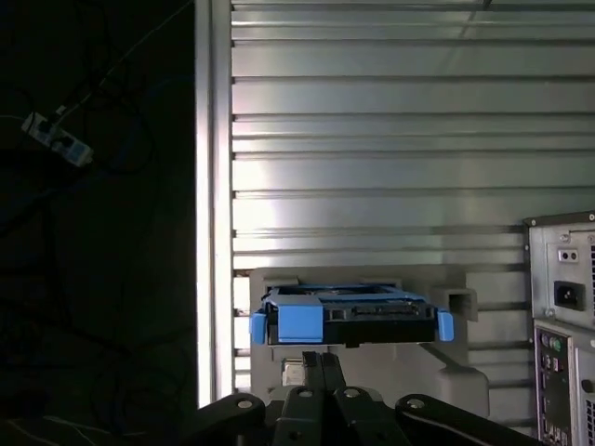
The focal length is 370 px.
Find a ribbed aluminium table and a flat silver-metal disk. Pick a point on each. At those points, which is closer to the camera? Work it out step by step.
Ribbed aluminium table: pixel (400, 122), depth ≈ 38.2 cm
Flat silver-metal disk: pixel (349, 321), depth ≈ 21.8 cm
Compare the depths: 21.8 < 38.2
Answer: flat silver-metal disk
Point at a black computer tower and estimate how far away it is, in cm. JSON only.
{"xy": [562, 317], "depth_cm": 34.4}
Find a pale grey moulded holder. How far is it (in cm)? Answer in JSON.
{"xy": [465, 381], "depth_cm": 22.7}
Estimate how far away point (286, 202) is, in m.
0.38
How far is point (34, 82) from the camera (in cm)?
118.2
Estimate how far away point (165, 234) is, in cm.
118.8
